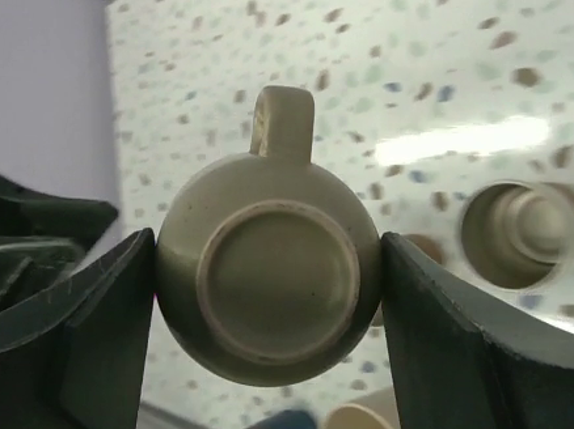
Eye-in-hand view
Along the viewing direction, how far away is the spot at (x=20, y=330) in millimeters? Approximately 81 millimetres
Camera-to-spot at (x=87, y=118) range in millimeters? Approximately 899 millimetres
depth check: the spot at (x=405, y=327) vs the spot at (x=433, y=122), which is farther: The spot at (x=433, y=122)
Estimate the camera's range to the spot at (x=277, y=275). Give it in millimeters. Approximately 122 millimetres
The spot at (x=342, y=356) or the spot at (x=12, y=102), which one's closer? The spot at (x=342, y=356)
